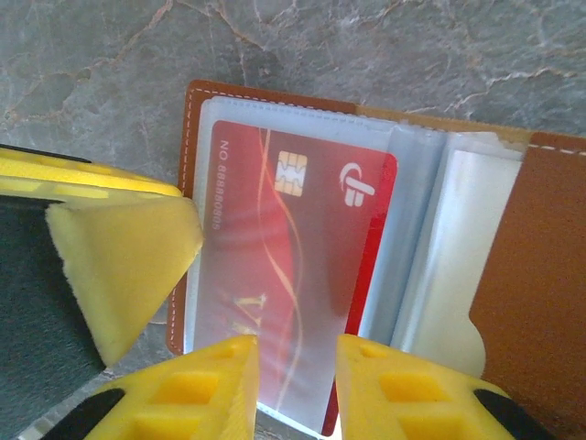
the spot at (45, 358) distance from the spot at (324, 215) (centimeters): 7
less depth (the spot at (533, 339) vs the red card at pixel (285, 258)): spot at (533, 339)
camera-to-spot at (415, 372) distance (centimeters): 7
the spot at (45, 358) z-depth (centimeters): 7
